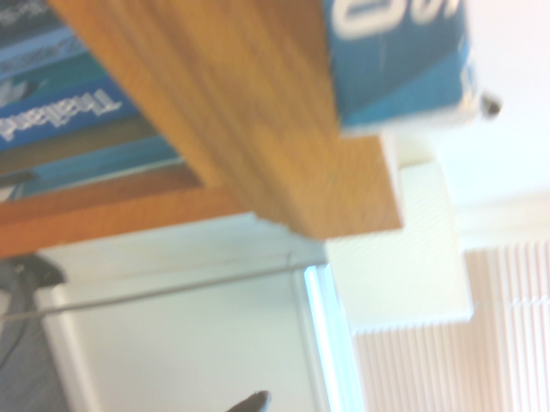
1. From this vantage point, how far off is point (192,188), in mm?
About 292 mm.
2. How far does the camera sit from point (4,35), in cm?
About 27.2 cm.
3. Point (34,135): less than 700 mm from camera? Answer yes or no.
Yes.
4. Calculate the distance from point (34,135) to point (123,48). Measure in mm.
About 136 mm.
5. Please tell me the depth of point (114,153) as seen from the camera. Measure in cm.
About 31.1 cm.
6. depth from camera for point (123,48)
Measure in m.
About 0.207 m.
